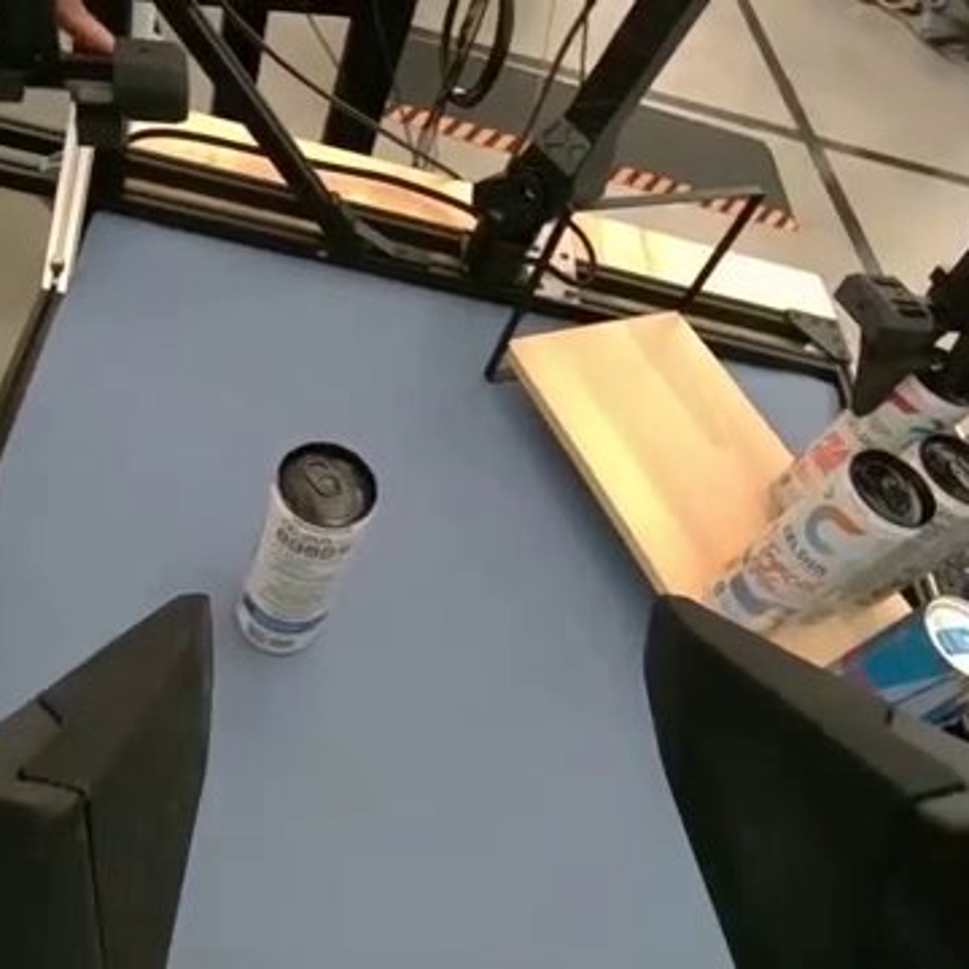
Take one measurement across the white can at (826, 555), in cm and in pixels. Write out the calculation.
Actual size ~ 5.2 cm
Opposite edges: (791, 510), (846, 580)
Size in pixels = sqrt((846 - 791)**2 + (580 - 510)**2) = 89 px
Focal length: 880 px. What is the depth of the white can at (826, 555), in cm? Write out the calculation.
Depth = focal length * actual size / size in pixels = 880 * 5.2 / 89 = 51.4 cm
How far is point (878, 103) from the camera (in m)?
3.294
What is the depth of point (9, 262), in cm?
179.6
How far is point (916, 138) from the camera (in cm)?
318.7
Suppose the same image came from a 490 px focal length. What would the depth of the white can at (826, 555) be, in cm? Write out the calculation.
Depth = focal length * actual size / size in pixels = 490 * 5.2 / 89 = 28.6 cm
